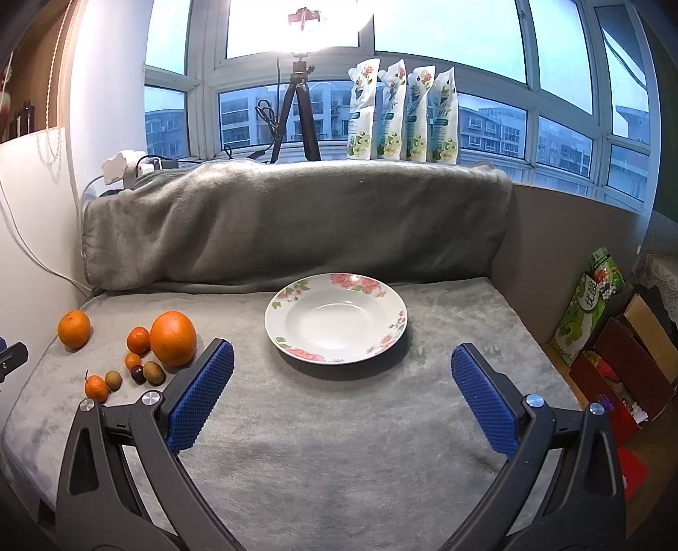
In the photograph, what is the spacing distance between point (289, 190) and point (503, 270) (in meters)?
0.417

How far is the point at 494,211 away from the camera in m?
0.372

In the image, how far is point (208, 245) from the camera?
15.27 inches

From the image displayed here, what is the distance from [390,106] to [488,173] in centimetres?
25.2

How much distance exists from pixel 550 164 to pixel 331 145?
1248mm

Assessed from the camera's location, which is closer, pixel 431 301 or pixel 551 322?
pixel 431 301

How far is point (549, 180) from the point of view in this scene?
3.461ft

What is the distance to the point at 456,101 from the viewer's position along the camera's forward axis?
16.56 inches

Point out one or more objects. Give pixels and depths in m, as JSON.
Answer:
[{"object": "plate", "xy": [336, 319], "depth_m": 0.356}, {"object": "folded grey blanket", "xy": [291, 221], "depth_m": 0.374}, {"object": "fruits", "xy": [173, 338], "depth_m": 0.260}]

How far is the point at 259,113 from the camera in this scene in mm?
373

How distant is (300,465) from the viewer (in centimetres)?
18.2

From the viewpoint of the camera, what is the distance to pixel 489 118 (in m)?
0.972

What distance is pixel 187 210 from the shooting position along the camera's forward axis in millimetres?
350

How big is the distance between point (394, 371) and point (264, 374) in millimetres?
146

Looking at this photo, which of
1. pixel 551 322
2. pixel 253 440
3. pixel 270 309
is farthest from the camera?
pixel 551 322

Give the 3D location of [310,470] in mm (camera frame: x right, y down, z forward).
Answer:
(-25, 166, 177)

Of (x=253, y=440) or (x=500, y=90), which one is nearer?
(x=253, y=440)

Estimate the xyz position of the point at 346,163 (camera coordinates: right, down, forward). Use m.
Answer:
(0.011, -0.164, 0.363)
